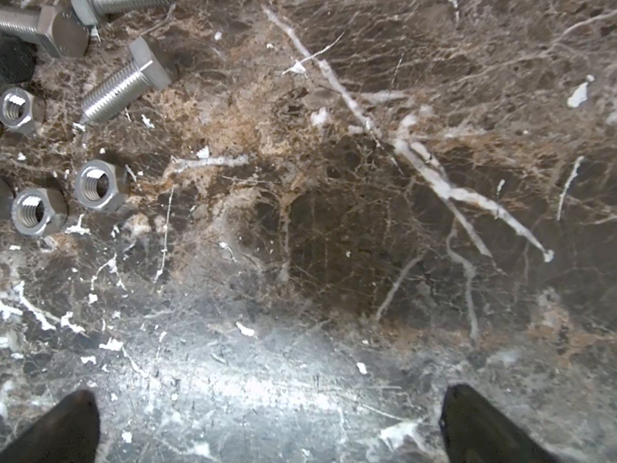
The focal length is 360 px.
If the silver screw seen at x=149, y=70 drifted to the right in the image, would it gain clearance from the silver nut seen at x=39, y=206?
1. no 2. yes
2
Seen from the camera, is the motion left or right when the hand shifts sideways from where the silver nut seen at x=39, y=206 is to where the silver screw seen at x=149, y=70 is?
1. left 2. right
2
